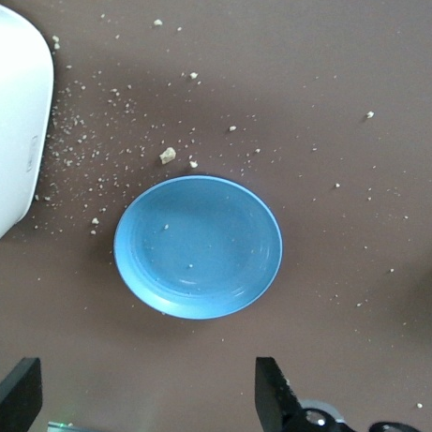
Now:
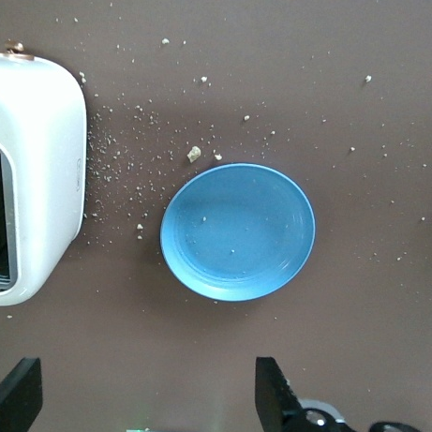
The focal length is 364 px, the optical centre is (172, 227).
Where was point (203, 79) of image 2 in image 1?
[193, 75]
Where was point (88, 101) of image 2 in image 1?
[58, 72]
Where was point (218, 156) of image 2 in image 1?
[194, 164]
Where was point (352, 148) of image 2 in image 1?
[337, 184]
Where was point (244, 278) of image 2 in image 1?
[197, 296]
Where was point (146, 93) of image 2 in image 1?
[126, 77]
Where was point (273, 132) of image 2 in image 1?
[257, 150]
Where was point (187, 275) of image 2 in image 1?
[138, 281]
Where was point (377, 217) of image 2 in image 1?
[346, 260]
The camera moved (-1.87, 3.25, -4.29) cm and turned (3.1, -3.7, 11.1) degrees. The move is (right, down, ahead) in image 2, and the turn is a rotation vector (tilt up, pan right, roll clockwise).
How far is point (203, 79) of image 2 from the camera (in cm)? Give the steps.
Same point in image 1: (193, 75)
Lens distortion: small
Without the rotation = (193, 75) rotated by (-3.1, 3.7, -11.1) degrees = (189, 94)
Disparity in y = 94 − 79 = 15 px
Pixels from centre = 94 − 227 = -133 px
Depth = (focal length × move down − pixels from centre × move ahead) / disparity = (364 × 3.25 − (-133) × (-4.29)) / 15 = (1183 − 570.57) / 15 = 612.43 / 15 = 40.8 cm
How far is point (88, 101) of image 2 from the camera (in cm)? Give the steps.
Same point in image 1: (58, 72)
Lens distortion: small
Without the rotation = (58, 72) rotated by (-3.1, 3.7, -11.1) degrees = (61, 119)
Disparity in x = 61 − 88 = -27 px
Pixels from centre = 61 − 172 = -111 px
Depth = (focal length × move right − pixels from centre × move ahead) / disparity = (364 × (-1.87) − (-111) × (-4.29)) / (-27) = (-680.68 − 476.19) / (-27) = -1156.87 / (-27) = 42.8 cm
